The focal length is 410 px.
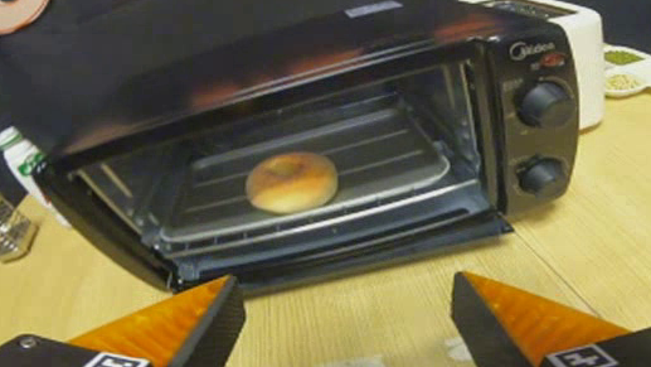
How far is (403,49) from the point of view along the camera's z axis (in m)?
0.219

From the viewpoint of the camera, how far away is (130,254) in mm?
298

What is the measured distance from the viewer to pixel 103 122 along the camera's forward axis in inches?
11.00

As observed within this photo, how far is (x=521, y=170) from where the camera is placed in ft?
0.862

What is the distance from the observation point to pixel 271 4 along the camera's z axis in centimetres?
74.9

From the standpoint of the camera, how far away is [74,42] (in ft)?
2.447

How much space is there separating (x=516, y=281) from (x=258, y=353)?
20.2 centimetres

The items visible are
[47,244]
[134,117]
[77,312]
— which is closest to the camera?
[134,117]

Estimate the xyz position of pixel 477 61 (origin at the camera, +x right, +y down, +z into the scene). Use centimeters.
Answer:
(8.8, -8.0, 21.7)

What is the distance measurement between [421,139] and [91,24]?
788mm

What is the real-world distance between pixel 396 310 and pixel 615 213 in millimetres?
203

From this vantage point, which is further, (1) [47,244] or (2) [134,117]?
(1) [47,244]

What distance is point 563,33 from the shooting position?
0.201m

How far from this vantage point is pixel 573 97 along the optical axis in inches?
8.66

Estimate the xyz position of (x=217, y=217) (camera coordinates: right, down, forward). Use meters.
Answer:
(-0.087, 0.033, 0.324)

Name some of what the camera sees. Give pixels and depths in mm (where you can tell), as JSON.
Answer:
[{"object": "white appliance", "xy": [579, 49], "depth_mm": 322}, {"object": "toaster oven", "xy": [334, 144]}, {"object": "white bottle", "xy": [22, 157], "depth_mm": 463}, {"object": "small white dish", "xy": [635, 72], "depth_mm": 416}, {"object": "round golden-brown bun", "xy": [292, 182]}]

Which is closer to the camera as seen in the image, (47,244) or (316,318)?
(316,318)

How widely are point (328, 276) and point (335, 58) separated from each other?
18.1 cm
